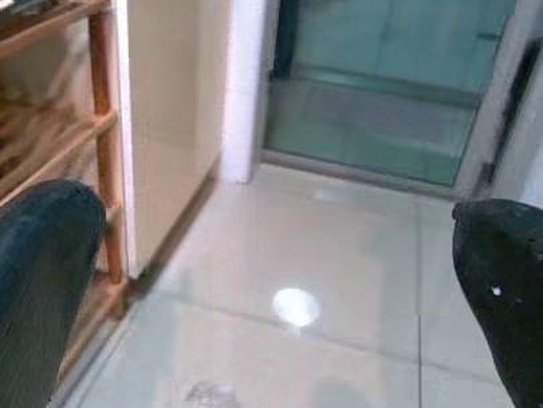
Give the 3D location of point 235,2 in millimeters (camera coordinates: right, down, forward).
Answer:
(-81, -446, 1165)

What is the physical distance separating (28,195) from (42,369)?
0.03 m

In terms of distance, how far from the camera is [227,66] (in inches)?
48.01

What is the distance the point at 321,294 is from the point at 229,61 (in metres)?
0.56

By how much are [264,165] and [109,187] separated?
2.153 feet

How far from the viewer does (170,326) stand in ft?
3.34

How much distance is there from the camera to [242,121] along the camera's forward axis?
1.31 meters

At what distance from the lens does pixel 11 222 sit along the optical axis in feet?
0.24

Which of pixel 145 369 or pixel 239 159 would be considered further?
pixel 239 159

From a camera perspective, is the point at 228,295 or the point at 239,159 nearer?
the point at 228,295

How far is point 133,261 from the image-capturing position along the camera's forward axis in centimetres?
99.4

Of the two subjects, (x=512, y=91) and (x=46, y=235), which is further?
(x=512, y=91)

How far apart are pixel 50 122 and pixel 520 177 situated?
3.205ft

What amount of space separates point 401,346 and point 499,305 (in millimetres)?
992

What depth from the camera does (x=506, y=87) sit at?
1.22 meters

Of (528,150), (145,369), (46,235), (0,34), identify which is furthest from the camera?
(528,150)

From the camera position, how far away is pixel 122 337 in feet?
3.25

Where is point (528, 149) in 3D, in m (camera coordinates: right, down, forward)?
(0.550, -0.118, 1.192)

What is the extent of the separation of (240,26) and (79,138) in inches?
21.98

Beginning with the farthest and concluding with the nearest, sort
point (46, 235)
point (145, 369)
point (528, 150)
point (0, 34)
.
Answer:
point (528, 150) > point (145, 369) > point (0, 34) > point (46, 235)

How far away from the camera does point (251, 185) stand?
4.612 feet

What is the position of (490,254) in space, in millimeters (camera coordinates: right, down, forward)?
(35, 8, 91)

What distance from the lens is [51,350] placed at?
0.263 ft
